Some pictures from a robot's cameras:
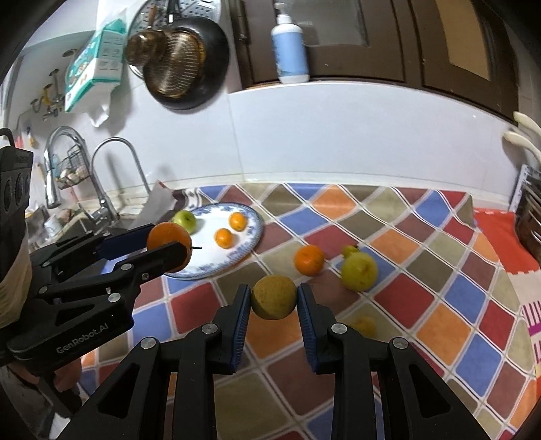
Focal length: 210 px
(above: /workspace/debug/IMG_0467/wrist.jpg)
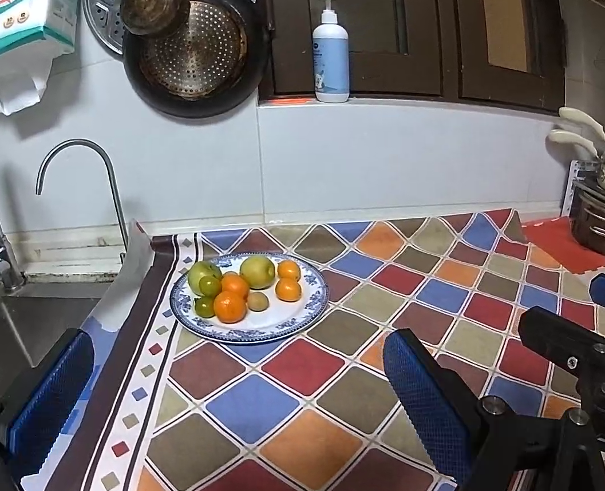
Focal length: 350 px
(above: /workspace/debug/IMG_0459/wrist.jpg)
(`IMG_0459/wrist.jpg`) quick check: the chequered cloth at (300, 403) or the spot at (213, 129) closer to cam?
the chequered cloth at (300, 403)
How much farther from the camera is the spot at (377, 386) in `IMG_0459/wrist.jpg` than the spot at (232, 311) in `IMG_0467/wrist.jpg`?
24.6cm
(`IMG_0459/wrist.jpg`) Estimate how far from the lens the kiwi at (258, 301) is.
~45.0cm
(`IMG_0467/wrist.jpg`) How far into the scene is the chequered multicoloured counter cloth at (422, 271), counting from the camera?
~24.6cm
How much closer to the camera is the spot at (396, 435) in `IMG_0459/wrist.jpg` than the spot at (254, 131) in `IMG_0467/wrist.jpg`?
10.4cm
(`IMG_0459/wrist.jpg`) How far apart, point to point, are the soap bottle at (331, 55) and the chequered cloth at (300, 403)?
~49.7cm
